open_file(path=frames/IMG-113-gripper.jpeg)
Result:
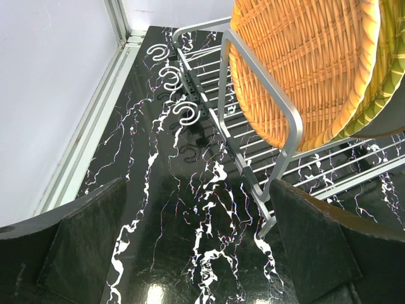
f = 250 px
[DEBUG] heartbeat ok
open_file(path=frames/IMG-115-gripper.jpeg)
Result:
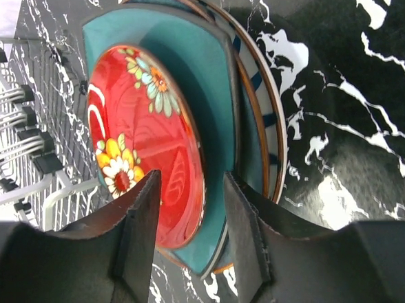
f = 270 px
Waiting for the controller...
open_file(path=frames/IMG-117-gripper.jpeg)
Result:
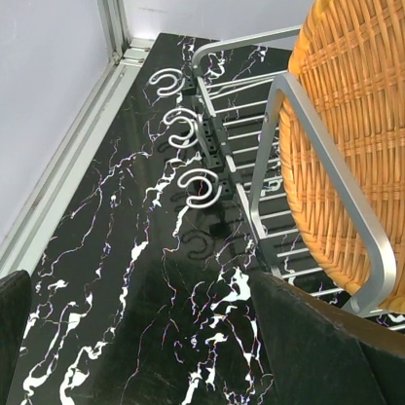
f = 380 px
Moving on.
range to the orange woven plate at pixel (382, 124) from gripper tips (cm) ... 14.8
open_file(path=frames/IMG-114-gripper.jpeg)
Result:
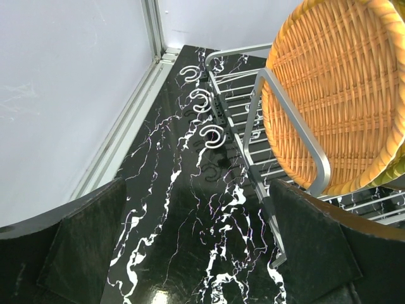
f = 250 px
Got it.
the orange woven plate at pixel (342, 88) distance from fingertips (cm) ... 15.2
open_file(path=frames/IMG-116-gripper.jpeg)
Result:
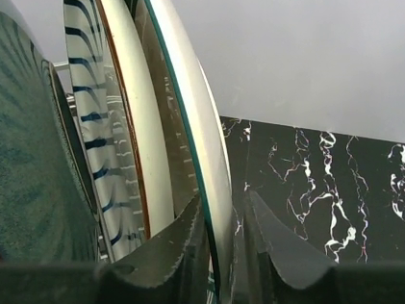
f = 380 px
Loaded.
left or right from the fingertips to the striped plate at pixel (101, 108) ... left
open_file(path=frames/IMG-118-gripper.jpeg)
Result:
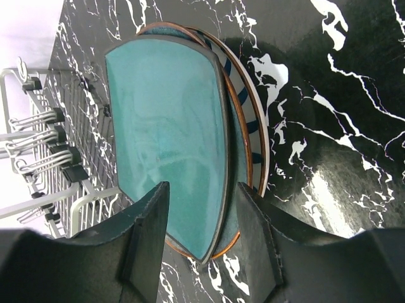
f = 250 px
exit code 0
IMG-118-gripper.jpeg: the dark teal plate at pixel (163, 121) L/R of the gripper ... left
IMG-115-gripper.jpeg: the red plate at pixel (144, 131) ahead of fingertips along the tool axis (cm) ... 5.9
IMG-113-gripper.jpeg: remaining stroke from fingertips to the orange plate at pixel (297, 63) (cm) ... 11.6
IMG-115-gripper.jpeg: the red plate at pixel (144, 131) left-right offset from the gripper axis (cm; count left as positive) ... +3.7
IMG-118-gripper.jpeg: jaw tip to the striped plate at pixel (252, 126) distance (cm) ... 5.1
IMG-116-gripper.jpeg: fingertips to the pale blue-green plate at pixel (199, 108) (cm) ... 4.6
